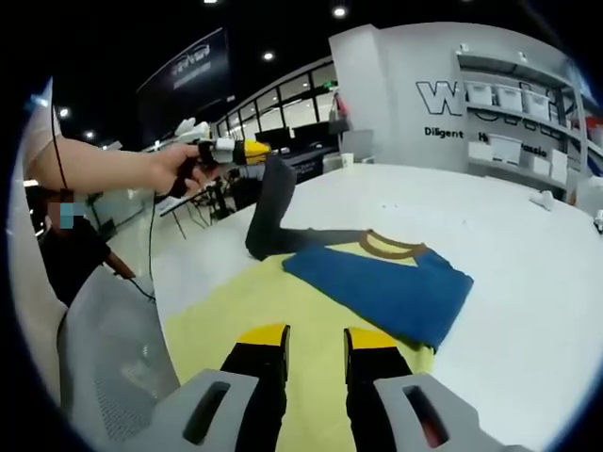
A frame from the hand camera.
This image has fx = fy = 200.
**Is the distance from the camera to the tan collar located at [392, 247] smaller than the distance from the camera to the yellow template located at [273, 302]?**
No.

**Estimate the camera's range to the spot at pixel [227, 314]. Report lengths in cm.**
About 28.1 cm.

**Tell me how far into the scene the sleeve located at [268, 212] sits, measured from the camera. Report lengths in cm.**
About 37.5 cm.

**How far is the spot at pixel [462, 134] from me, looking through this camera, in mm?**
About 1684 mm.

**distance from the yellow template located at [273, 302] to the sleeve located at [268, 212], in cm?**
About 17.2 cm.

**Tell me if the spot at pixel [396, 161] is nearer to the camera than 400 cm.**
Yes.

